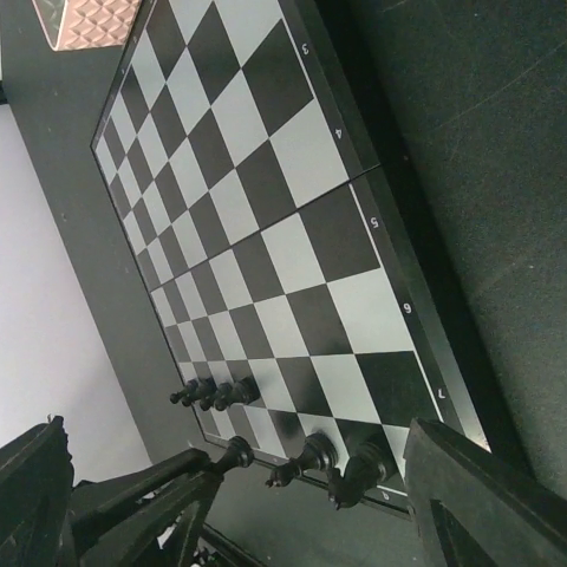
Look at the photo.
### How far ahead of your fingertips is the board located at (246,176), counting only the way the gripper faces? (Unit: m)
0.143 meters

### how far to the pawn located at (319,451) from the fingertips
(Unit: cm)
14.6 centimeters

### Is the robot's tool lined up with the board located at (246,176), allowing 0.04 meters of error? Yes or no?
yes

